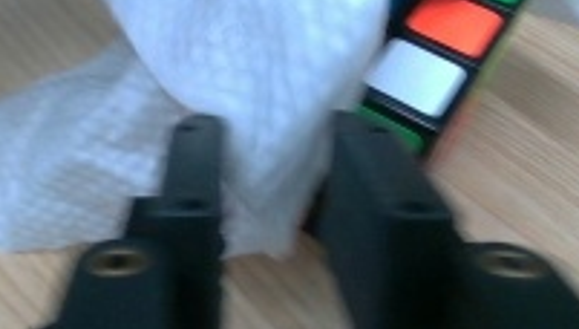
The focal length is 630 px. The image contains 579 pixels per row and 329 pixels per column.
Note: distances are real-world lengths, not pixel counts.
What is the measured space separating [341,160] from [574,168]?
0.115 meters

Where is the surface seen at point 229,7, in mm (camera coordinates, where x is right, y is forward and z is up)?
(-10, 100, 25)

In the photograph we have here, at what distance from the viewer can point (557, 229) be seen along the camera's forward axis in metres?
0.169

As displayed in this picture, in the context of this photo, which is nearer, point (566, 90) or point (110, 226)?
point (110, 226)

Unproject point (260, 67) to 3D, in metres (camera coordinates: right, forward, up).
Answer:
(-0.005, 0.099, 0.015)

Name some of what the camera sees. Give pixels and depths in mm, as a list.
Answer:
- colour cube (447, 53): 104 mm

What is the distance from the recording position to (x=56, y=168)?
13.5cm

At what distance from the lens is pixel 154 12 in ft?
0.376

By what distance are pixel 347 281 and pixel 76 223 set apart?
7.3cm

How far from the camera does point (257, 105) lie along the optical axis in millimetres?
99

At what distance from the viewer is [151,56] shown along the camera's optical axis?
0.117 m

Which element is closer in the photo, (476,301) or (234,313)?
(476,301)

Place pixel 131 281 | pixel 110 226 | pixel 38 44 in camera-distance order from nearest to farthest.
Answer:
pixel 131 281, pixel 110 226, pixel 38 44

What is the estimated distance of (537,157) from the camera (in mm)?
182

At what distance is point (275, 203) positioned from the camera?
0.332 feet

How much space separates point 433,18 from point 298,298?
0.240 ft

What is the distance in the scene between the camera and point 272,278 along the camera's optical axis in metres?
0.152

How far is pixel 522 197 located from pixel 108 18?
5.30 inches
